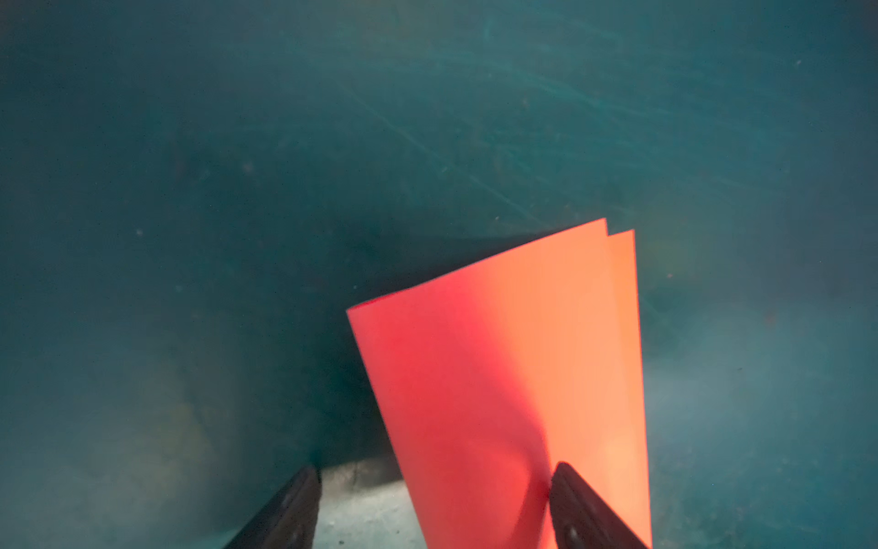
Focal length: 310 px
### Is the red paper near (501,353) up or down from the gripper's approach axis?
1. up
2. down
1.

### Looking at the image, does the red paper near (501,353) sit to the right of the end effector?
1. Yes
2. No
1.

